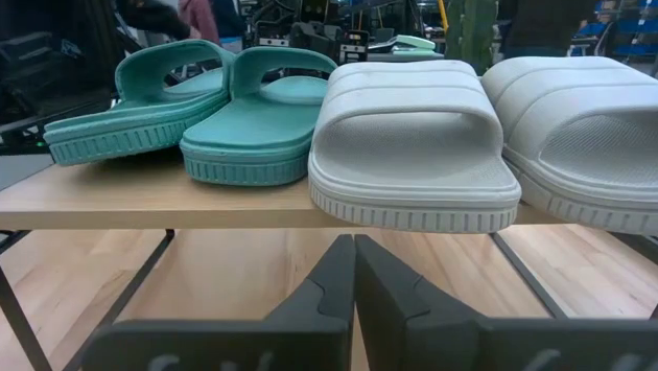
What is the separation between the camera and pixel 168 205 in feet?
0.62

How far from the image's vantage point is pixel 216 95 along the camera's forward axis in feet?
0.94

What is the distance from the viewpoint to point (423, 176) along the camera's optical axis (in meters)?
0.15

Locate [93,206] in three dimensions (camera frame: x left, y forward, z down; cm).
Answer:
(13.4, 19.1, 1.2)

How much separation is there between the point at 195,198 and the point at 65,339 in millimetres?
205

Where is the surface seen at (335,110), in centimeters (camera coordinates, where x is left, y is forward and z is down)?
(-0.3, 18.4, -4.0)

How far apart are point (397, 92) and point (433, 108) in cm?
2.5

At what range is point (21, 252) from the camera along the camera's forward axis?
0.39 meters

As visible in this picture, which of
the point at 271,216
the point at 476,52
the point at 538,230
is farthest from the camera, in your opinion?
the point at 476,52

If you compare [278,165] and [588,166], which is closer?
[588,166]

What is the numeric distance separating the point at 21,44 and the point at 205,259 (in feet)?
2.10

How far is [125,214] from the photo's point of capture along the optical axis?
18.9 cm

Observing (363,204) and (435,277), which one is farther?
(435,277)

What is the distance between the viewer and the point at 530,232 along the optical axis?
41.4cm

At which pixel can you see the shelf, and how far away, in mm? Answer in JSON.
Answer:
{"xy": [150, 206], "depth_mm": 190}

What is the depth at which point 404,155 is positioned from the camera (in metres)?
0.17

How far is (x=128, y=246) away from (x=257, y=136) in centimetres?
29.2

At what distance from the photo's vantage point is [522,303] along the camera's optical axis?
306 millimetres
